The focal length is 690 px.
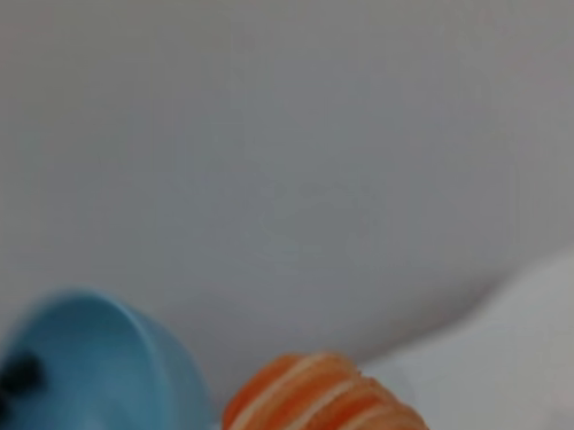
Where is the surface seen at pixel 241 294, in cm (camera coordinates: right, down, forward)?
(-3.4, 6.0, 52.0)

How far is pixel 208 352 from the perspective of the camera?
22.15 inches

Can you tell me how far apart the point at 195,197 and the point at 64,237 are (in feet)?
0.34

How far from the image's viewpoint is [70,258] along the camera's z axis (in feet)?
1.64

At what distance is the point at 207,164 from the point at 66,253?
0.446 feet

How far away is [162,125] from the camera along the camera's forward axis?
1.382 ft

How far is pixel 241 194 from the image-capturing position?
1.498 ft

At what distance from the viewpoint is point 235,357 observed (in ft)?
1.85

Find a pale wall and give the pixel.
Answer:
(274, 124)

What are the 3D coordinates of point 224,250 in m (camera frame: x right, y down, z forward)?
(-0.044, 0.025, 0.492)

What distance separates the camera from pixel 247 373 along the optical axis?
57.5 cm

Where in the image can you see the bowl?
[97, 405]

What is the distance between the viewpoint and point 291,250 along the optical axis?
488mm

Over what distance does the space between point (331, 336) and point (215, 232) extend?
13.4 cm

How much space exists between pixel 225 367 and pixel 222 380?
16mm

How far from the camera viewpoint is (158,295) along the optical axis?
20.62 inches
